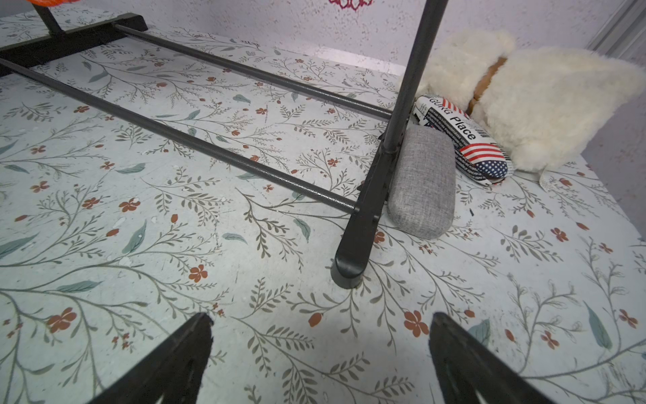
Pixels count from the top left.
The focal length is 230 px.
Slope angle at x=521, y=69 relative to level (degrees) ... 37
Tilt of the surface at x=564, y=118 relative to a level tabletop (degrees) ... 59
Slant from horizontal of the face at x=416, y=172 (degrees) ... 8
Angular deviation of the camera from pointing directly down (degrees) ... 40
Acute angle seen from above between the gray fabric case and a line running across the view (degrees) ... 68
